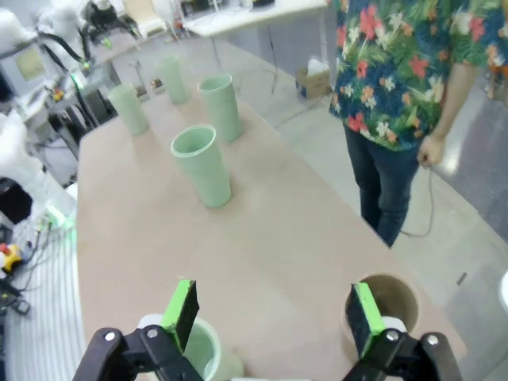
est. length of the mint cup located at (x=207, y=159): 172 millimeters
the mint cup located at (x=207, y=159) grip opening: 74 millimeters
